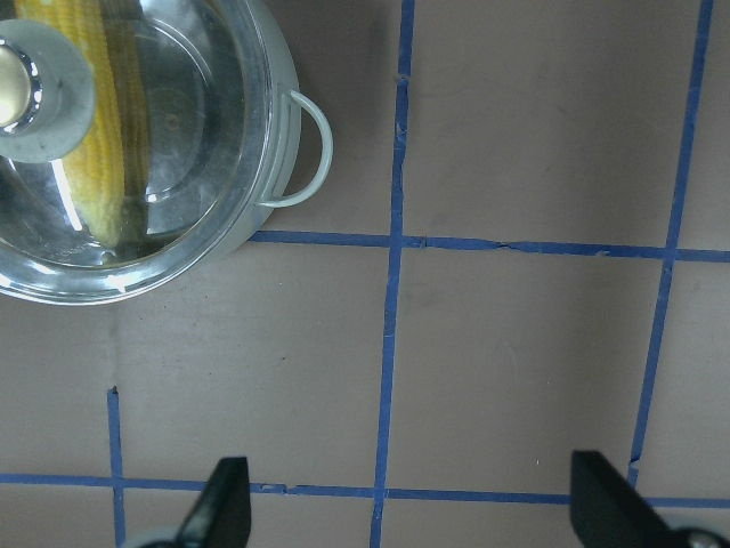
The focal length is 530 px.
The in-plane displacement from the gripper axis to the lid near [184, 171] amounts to 6 inches to the left and 4 inches up.
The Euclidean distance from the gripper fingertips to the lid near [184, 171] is 12 inches.
